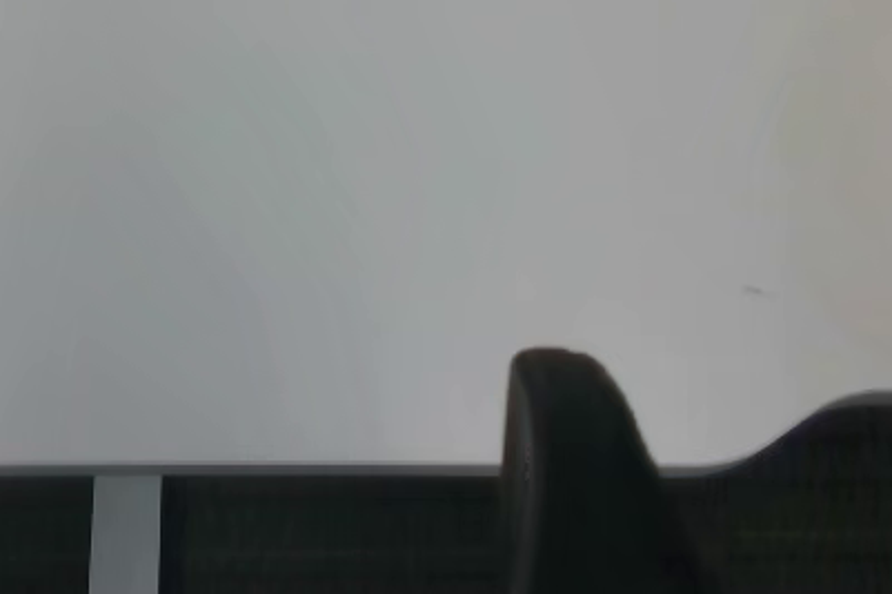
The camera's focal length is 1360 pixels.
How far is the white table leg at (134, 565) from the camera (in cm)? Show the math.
Actual size ≈ 6.4 cm
Edge pixels: (90, 565), (159, 566)
Apparent size = √((159 - 90)² + (566 - 565)²) = 69 px
Depth = focal length × actual size / apparent size = 1360 × 6.4 / 69 = 126.1 cm
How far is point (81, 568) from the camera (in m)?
1.287
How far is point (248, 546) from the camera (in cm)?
129.6
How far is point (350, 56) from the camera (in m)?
0.547
